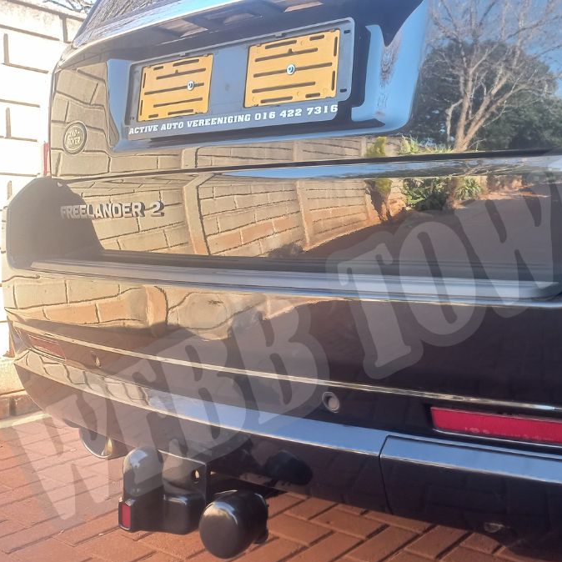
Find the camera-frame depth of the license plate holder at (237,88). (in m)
1.810 m
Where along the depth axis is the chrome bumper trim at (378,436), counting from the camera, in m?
1.678 m
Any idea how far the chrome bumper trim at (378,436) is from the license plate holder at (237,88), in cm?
66.1 cm
